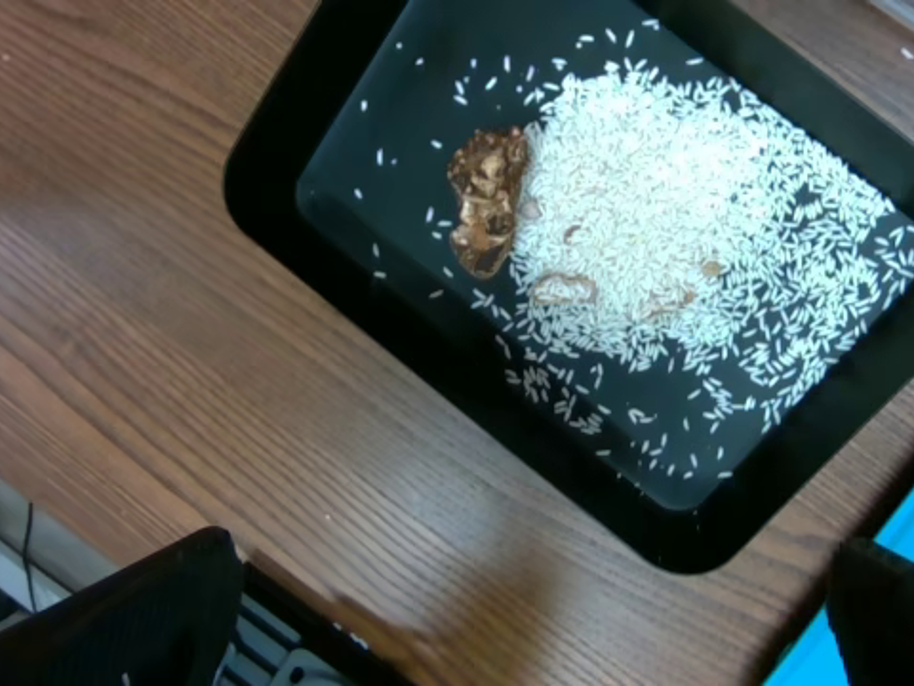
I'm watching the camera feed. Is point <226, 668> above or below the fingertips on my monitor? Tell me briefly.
In the 2D image, point <226, 668> is below the fingertips.

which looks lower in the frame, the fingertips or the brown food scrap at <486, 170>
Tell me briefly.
The fingertips are lower in the frame.

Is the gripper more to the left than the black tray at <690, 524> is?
Yes.

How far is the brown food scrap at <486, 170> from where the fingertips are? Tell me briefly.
Around 19.1 cm, I'd say.

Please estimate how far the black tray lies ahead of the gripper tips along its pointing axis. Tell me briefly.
The black tray: 15.0 cm.

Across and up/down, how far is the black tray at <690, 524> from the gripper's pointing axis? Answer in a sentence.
Move 7.1 cm to the right and 12.8 cm down.

